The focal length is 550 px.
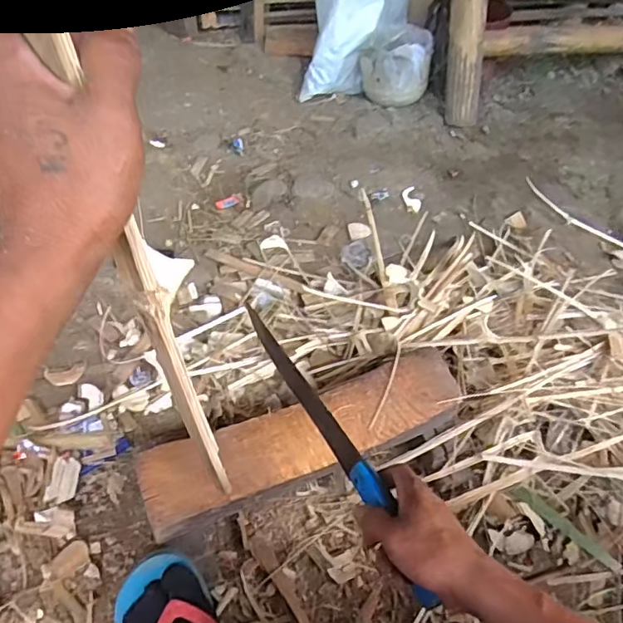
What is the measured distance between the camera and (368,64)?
1.411m

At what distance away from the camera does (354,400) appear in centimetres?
76.0

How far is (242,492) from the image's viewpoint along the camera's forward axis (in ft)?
2.144

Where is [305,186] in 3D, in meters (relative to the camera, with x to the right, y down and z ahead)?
(-0.014, -0.281, 1.223)

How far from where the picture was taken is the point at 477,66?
134.0 centimetres

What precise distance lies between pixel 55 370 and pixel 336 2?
107.9 centimetres

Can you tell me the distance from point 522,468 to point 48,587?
0.638m

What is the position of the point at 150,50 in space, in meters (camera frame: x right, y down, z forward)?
(-0.463, -0.752, 1.570)

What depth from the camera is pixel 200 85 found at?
1.471 m

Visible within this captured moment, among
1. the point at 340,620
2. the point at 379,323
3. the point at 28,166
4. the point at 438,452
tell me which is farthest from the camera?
the point at 379,323

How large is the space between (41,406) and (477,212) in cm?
94.5

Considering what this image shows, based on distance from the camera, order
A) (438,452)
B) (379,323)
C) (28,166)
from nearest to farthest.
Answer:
(28,166), (438,452), (379,323)

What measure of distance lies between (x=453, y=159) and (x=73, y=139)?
4.008ft

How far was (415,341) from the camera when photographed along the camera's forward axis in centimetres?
87.4

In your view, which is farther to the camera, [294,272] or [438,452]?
[294,272]

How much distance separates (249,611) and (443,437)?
0.340 meters

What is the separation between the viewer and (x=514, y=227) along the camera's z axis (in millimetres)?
1210

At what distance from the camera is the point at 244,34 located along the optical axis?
1.628 meters

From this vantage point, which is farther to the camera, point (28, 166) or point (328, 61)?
point (328, 61)

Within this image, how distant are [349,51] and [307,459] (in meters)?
1.096

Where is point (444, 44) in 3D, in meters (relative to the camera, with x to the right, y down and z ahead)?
(0.344, -0.690, 1.408)

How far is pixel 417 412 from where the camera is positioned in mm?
743

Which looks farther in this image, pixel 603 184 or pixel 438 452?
pixel 603 184
